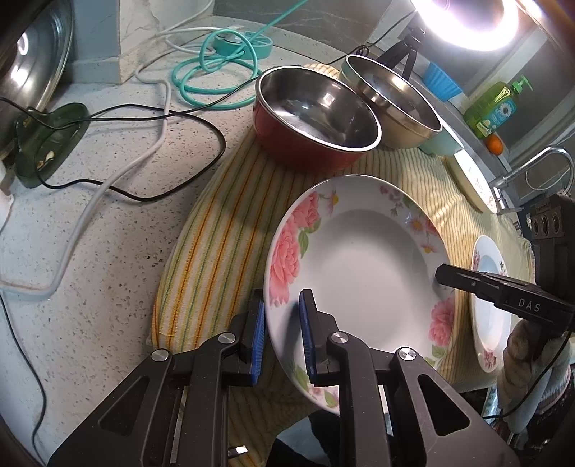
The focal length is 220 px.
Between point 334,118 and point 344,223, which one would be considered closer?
point 344,223

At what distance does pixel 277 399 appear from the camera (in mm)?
131

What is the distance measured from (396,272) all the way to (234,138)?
8.31 inches

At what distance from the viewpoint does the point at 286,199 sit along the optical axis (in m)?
0.172

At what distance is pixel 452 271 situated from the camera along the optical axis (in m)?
0.149

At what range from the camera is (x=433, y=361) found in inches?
5.12

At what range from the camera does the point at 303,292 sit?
0.385 ft

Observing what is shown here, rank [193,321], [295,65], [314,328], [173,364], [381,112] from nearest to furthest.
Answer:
[173,364] → [314,328] → [193,321] → [381,112] → [295,65]

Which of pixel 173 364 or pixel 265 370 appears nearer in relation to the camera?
pixel 173 364

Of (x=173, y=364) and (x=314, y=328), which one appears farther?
(x=314, y=328)

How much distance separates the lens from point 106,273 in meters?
0.134

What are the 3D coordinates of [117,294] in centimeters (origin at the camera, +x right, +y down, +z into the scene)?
(-13.0, 4.5, 13.2)

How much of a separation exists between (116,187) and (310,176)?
178mm

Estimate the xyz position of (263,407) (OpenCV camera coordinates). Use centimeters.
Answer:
(-1.5, 12.7, 12.8)

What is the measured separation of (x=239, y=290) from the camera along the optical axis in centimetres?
13.9

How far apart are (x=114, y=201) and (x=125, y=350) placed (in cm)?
12.8

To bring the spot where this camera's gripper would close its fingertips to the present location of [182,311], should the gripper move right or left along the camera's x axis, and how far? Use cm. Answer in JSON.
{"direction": "left", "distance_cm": 6.1}

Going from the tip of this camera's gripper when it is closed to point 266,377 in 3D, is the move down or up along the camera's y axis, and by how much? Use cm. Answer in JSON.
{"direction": "down", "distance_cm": 6.0}

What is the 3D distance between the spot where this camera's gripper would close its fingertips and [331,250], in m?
0.051

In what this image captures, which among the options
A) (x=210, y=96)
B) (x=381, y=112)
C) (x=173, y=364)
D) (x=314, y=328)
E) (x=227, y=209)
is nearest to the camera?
(x=173, y=364)

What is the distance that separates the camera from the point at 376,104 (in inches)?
6.78

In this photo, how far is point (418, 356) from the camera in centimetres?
6.1

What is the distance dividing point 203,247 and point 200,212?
27 mm

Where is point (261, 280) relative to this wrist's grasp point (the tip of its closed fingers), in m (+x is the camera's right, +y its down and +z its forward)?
(-0.015, -0.006, 0.015)

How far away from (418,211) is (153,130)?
285mm

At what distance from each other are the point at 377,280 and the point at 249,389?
0.129 metres

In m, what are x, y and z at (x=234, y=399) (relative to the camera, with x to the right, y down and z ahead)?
(-0.034, 0.114, 0.122)
